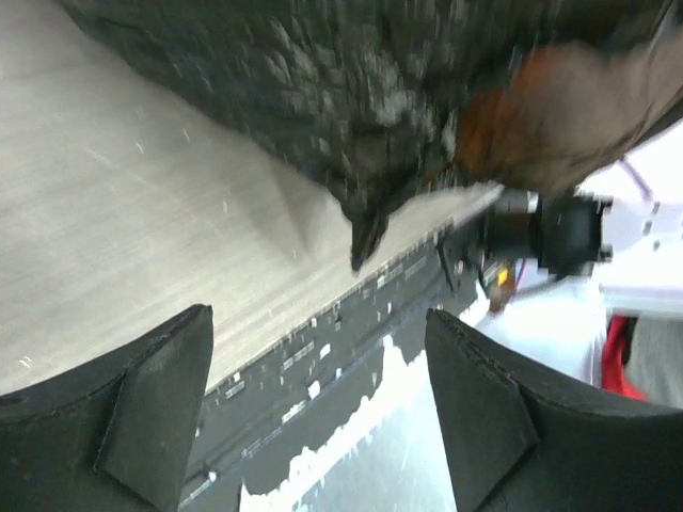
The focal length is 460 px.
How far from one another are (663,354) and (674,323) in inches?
3.20

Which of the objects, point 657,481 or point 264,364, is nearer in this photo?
point 657,481

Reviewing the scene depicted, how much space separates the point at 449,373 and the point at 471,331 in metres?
0.012

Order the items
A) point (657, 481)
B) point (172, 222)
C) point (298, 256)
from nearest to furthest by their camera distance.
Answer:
point (657, 481) → point (172, 222) → point (298, 256)

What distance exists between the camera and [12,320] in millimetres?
250

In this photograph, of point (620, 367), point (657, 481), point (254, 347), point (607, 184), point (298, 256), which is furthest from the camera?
point (620, 367)

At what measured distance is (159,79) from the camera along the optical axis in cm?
29.7

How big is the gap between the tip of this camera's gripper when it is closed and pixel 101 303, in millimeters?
195

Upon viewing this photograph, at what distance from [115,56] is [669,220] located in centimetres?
45.6

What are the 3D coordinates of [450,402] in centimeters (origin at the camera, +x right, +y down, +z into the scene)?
(2.8, 3.7, 11.8)

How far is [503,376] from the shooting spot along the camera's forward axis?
0.290ft

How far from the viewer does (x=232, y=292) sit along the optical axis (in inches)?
13.54

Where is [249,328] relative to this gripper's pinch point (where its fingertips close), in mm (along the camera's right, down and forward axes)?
(-64, 37, 205)

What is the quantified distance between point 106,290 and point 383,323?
25.7cm

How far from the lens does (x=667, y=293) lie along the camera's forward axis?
0.703m

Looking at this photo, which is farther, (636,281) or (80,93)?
(636,281)

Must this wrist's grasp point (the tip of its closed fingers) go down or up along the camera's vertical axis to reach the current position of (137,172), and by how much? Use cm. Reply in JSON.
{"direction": "up", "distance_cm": 7.3}

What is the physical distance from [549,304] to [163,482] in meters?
0.684

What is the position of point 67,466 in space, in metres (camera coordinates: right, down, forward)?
(-0.039, 0.030, 0.064)

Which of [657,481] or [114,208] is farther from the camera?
[114,208]

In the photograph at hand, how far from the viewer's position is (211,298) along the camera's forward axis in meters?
0.332

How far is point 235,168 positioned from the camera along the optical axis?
0.344 metres

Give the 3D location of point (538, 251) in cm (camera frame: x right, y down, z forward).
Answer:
(21.5, -0.5, 51.0)

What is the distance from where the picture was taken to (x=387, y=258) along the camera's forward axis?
0.459 meters

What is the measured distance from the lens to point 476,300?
0.561 m

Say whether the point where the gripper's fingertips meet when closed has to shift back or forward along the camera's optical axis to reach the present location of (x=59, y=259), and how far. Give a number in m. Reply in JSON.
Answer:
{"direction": "forward", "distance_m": 0.116}

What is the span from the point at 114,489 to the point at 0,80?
0.262 metres
